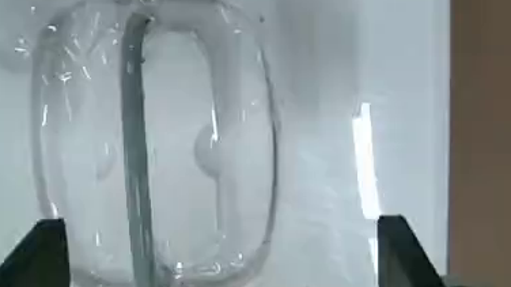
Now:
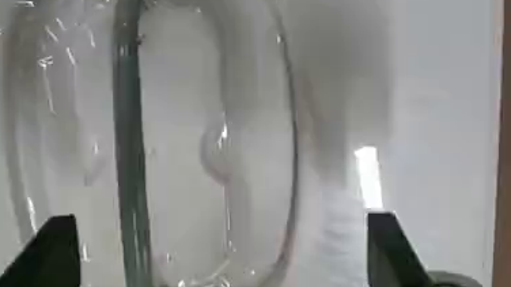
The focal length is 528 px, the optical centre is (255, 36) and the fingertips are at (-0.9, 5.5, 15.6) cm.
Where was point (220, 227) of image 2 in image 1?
[211, 216]
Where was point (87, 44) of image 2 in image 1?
[100, 62]
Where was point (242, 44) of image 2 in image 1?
[228, 60]
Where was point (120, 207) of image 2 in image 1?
[127, 199]
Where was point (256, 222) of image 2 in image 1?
[242, 212]
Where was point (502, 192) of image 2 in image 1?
[452, 184]
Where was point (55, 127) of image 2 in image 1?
[72, 132]
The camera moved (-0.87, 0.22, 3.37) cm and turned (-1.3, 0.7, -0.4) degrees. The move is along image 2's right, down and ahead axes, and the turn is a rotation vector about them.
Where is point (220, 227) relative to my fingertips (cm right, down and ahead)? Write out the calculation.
Same point in image 1: (211, 216)
Lens distortion: small
Corrected for the turn = (211, 216) rotated by (1.3, -0.7, 0.4) degrees = (204, 203)
Disparity in y = 203 - 227 = -24 px
Pixels from centre = 203 - 36 = 167 px
Depth = (focal length * move down - pixels from centre * move ahead) / disparity = (528 * 0.22 - 167 * 3.37) / (-24) = (116.16 - 562.79) / (-24) = -446.63 / (-24) = 18.6 cm
Right of the camera = (x - centre x) * depth / focal length = (220 - 255) * 18.6 / 528 = -1.2 cm
Down from the camera = (y - centre y) * depth / focal length = (227 - 36) * 18.6 / 528 = 6.7 cm
Offset = (right, down, depth) - fingertips = (-1.2, 6.7, 18.6) - (-0.9, 5.5, 15.6) = (-0.3, 1.2, 3.0) cm
Between the fingers? no
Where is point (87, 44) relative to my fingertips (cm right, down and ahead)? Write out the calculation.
Same point in image 1: (100, 62)
Lens distortion: small
Corrected for the turn = (100, 62) rotated by (1.3, -0.7, 0.4) degrees = (93, 49)
Disparity in x = 93 - 87 = 6 px, too small to triangulate
Depth ≈ 16.8 cm
Right of the camera = (x - centre x) * depth / focal length = (87 - 255) * 16.8 / 528 = -5.3 cm
Down from the camera = (y - centre y) * depth / focal length = (44 - 36) * 16.8 / 528 = 0.3 cm
Offset = (right, down, depth) - fingertips = (-5.3, 0.3, 16.8) - (-0.9, 5.5, 15.6) = (-4.4, -5.2, 1.2) cm
Between the fingers? no
